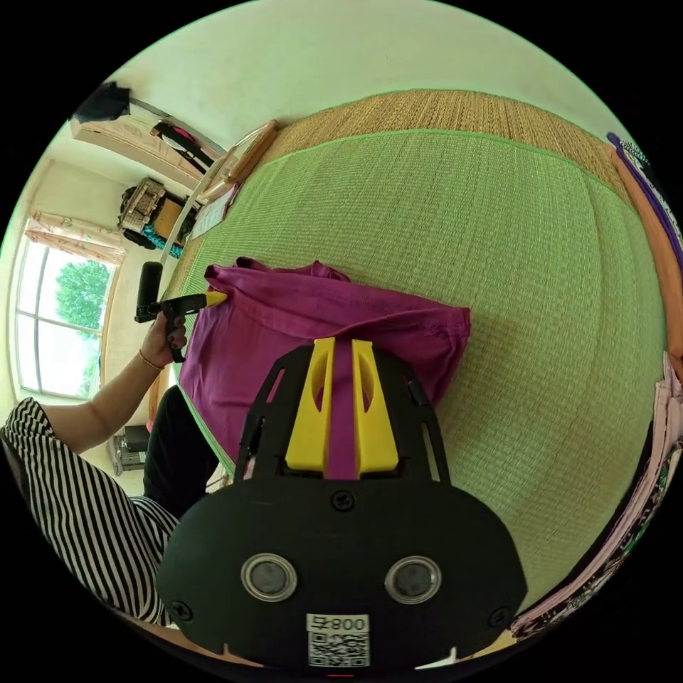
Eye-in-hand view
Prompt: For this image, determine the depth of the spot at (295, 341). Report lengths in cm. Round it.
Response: 27 centimetres

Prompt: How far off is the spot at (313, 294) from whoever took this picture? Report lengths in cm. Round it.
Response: 26 centimetres

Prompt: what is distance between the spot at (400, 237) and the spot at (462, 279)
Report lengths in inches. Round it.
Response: 4 inches

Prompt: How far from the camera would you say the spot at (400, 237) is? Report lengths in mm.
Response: 229 millimetres

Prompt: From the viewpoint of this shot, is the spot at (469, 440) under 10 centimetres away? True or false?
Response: false

